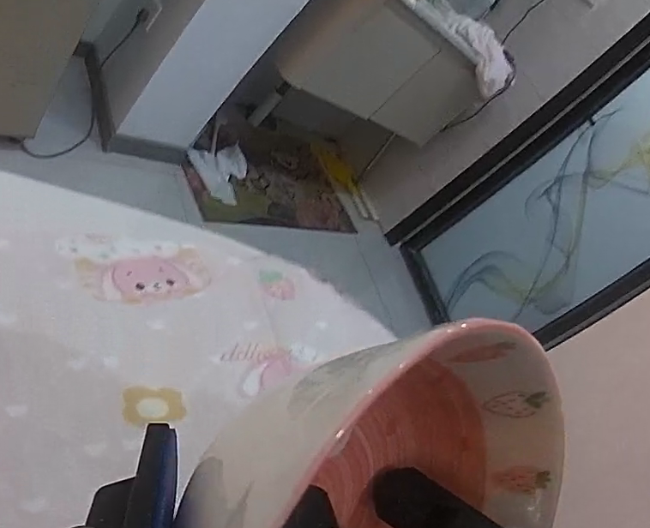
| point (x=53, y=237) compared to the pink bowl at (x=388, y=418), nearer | pink bowl at (x=388, y=418) |
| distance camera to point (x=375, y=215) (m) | 2.26 |
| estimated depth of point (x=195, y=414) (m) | 0.26 |
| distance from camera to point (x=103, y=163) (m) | 1.32 |
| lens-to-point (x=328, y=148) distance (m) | 2.31 |
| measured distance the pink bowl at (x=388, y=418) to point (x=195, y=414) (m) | 0.14 |
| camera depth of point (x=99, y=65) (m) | 1.43 |
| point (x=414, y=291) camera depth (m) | 2.15 |
